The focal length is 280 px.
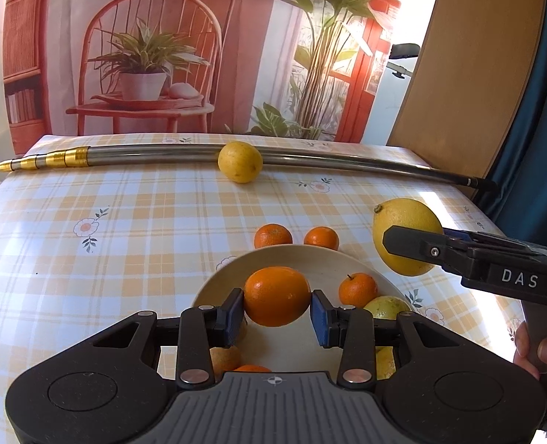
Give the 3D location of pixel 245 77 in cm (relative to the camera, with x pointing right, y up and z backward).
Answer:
(-8.0, 40.8, -70.4)

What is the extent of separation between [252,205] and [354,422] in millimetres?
306

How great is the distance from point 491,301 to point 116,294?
1.445ft

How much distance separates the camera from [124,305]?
0.199m

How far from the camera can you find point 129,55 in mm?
572

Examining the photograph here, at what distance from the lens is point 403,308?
0.647ft

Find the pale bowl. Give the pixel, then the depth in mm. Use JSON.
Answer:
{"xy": [318, 262], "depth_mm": 257}

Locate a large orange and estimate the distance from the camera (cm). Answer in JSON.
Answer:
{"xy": [277, 296], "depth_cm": 12.9}

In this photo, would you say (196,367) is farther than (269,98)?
No

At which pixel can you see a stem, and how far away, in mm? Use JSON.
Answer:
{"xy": [350, 276], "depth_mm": 231}

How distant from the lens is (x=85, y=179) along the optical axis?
0.317 meters

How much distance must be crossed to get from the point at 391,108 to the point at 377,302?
111.6 cm

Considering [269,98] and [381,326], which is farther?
[269,98]

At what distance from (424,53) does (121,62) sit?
821mm

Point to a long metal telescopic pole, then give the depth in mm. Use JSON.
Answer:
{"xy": [152, 154], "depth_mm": 362}

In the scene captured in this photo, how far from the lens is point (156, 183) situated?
33.8cm

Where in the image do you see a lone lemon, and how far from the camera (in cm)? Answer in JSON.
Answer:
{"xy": [240, 162], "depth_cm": 34.0}

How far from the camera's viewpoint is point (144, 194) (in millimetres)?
316

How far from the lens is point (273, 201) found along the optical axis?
35.5 centimetres

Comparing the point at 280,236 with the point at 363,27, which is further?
the point at 363,27

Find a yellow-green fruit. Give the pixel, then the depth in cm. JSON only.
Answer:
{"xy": [387, 307], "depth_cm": 19.6}

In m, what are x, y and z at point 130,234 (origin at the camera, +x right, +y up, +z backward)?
(-0.150, -0.012, -0.261)

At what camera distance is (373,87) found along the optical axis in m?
0.766
